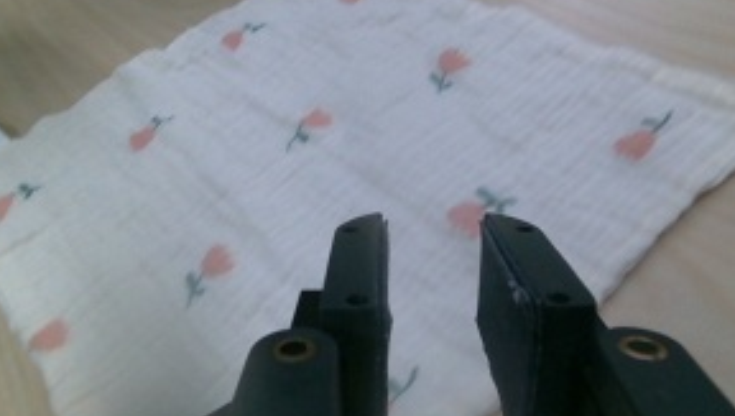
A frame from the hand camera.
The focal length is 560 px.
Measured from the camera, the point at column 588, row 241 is 20.0 centimetres away.
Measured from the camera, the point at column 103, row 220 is 26.0 centimetres away.
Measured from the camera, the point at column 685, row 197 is 20.2 centimetres away.
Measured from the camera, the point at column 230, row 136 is 27.8 centimetres away.
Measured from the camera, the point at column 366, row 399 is 7.4 centimetres away.
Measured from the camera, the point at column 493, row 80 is 26.3 centimetres away.
